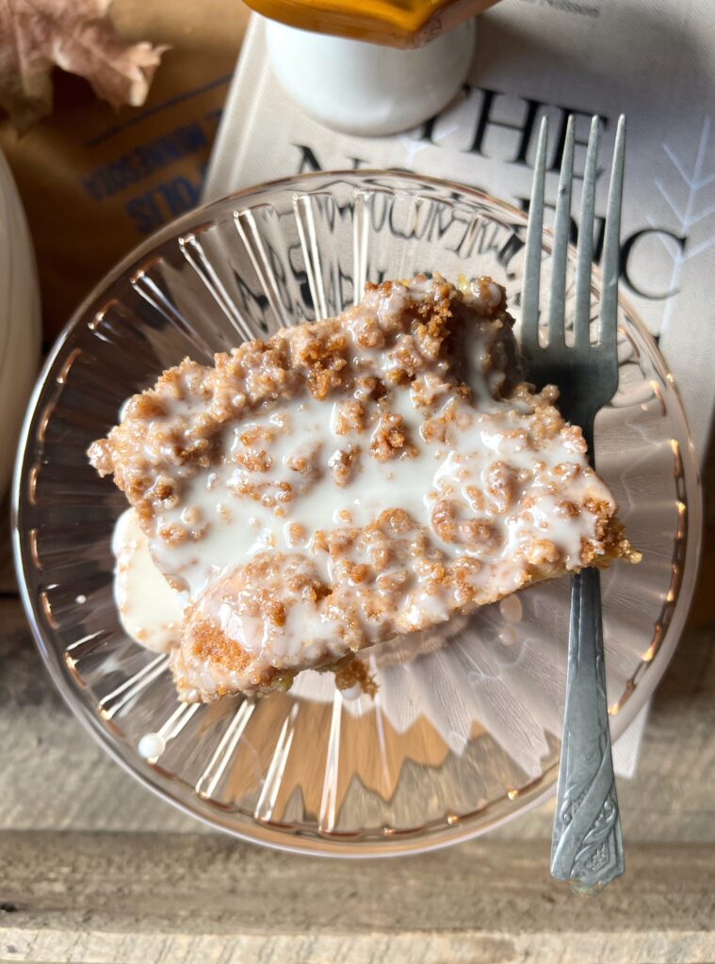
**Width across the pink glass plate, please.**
0.175 m

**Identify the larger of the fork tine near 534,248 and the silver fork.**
the silver fork

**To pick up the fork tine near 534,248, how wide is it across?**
0.003 m

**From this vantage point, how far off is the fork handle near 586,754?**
0.346 m

